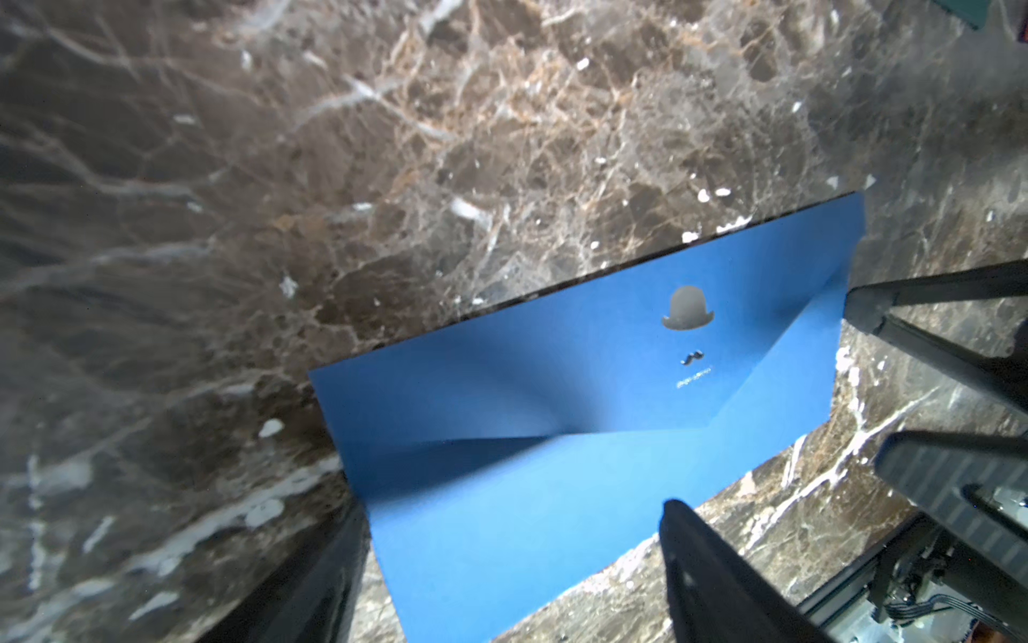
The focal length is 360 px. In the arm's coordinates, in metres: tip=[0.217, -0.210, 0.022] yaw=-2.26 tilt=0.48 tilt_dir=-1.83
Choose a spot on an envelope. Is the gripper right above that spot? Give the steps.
Envelope: pixel (556, 445)
Going straight down, the gripper lands at: (483, 479)
Offset right in the image ≈ 0.026 m
Offset up in the image ≈ 0.003 m
Image right, in the arm's axes = (cos(yaw), sin(yaw)) = (cos(-2.26), sin(-2.26)) = (-0.636, -0.772)
Image up, in the arm's axes = (-sin(yaw), cos(yaw)) = (0.772, -0.636)
Move = offset right * image right + offset up * image up = 0.026 * (-0.636, -0.772) + 0.003 * (0.772, -0.636) = (-0.014, -0.022) m
Target = tip + move = (0.217, -0.210) + (-0.014, -0.022) = (0.203, -0.232) m
Length of the move = sqrt((-0.014)^2 + (-0.022)^2) = 0.026 m
Lined up (within 0.02 m)? 0.026 >= 0.02, so no
